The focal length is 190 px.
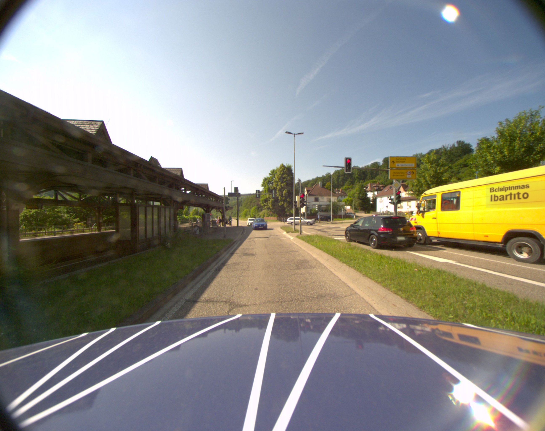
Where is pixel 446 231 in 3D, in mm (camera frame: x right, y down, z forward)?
(7101, 573, 7873)

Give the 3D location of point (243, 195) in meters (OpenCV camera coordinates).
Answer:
(-4.97, -3.62, 31.39)

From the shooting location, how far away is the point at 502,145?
1391cm

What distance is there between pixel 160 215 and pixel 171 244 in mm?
3151

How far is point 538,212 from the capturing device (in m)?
5.24

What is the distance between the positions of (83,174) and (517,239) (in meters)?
13.1

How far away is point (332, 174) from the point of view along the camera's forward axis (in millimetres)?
35448

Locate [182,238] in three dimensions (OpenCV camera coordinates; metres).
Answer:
(-5.67, 1.31, 11.95)

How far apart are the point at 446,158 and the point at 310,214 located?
31.7 m

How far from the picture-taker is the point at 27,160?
158 inches

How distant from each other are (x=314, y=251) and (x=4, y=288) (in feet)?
26.2

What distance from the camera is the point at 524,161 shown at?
1293 centimetres

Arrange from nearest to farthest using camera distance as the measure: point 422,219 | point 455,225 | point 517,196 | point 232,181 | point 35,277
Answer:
point 35,277, point 517,196, point 455,225, point 422,219, point 232,181

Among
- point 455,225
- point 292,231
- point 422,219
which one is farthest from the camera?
point 292,231

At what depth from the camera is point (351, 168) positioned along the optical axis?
53.4 ft

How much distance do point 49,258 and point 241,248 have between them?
1084cm

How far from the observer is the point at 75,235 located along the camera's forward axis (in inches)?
816

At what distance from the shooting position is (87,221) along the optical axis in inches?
1114

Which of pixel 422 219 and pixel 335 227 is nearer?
pixel 422 219

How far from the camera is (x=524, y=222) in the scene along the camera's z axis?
216 inches

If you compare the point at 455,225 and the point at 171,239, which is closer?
the point at 455,225

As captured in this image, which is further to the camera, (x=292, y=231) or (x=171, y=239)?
(x=292, y=231)

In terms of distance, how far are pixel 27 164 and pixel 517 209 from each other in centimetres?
1256
